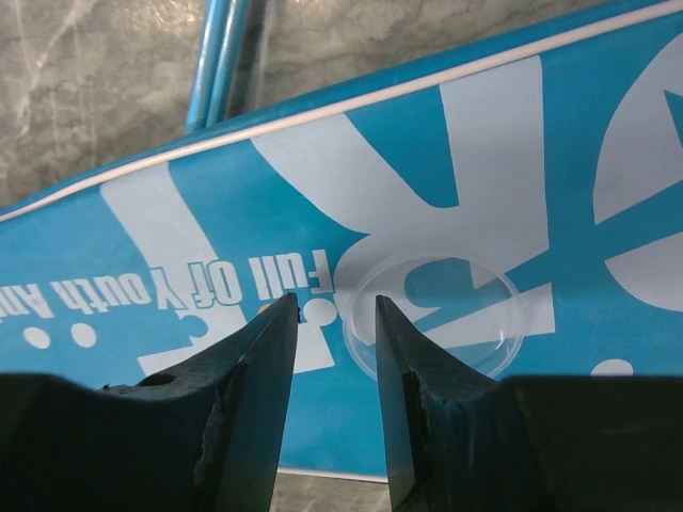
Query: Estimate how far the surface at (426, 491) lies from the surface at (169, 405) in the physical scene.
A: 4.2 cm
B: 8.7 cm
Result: A
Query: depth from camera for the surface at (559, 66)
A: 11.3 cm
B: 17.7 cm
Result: A
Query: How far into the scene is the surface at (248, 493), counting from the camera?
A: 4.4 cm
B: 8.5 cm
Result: B
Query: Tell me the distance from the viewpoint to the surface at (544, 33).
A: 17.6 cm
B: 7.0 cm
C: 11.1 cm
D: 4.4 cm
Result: C
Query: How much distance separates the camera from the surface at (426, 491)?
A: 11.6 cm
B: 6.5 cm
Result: B
